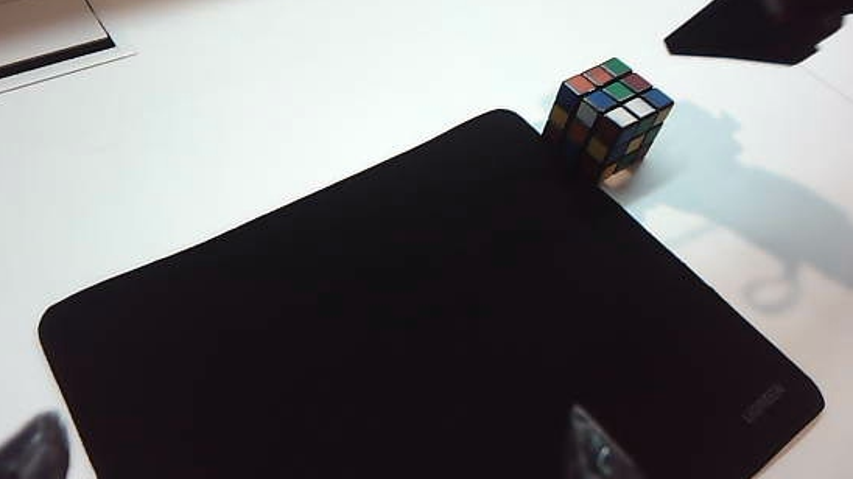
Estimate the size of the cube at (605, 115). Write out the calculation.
True span: about 8.4 cm
Edges: (567, 167), (637, 74)
Apparent span = sqrt((637 - 567)^2 + (167 - 74)^2) = 116 px
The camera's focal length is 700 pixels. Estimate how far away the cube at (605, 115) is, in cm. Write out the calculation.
Distance = focal length * true span / apparent span = 700 * 8.4 / 116 = 50.7 cm
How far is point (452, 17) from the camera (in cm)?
64.1
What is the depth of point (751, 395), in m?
0.414
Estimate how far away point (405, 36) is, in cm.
61.6
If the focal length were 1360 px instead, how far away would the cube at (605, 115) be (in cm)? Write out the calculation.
Distance = focal length * true span / apparent span = 1360 * 8.4 / 116 = 98.5 cm
